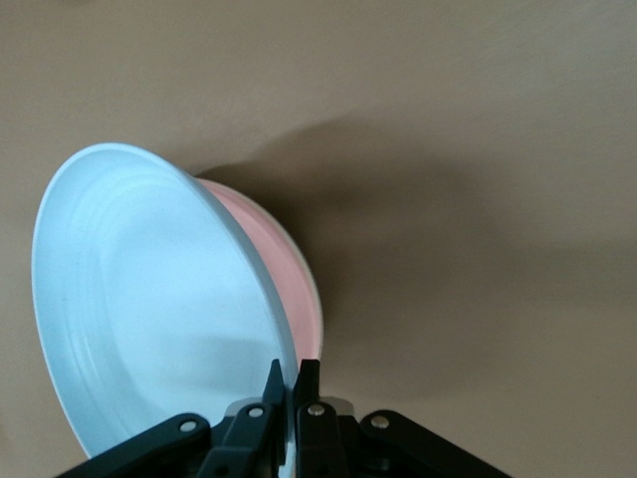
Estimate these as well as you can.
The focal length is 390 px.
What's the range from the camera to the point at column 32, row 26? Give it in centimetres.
30.3 cm.
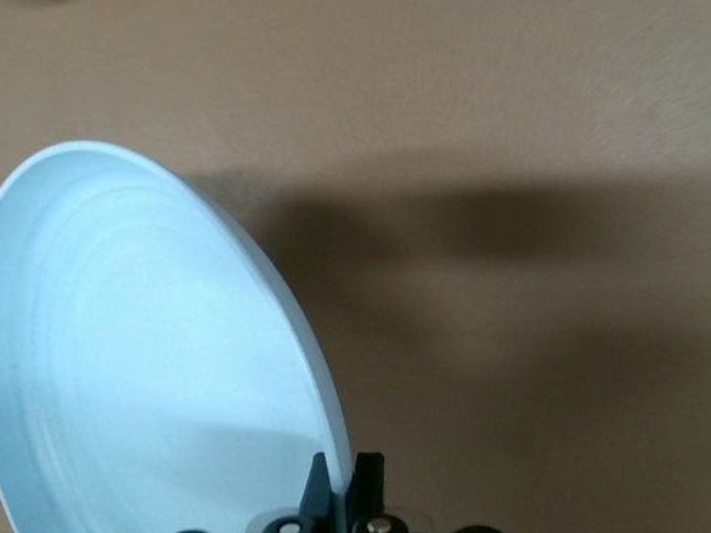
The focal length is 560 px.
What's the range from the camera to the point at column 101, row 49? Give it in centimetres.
28.9 cm.
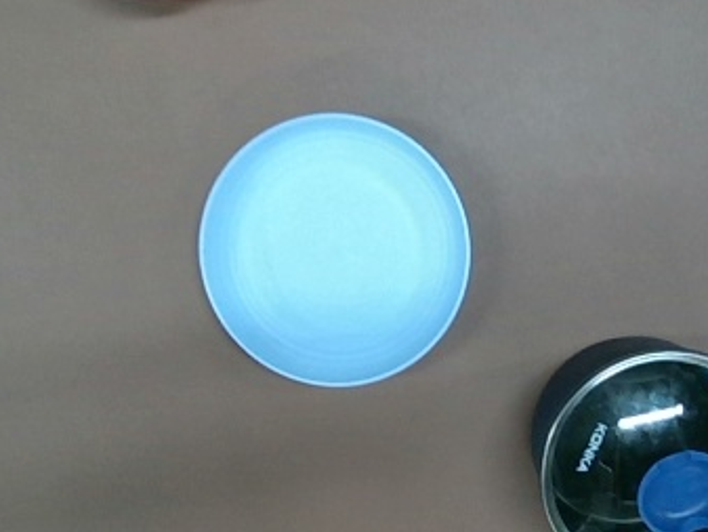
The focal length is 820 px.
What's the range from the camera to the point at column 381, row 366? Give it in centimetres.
61.4 cm.
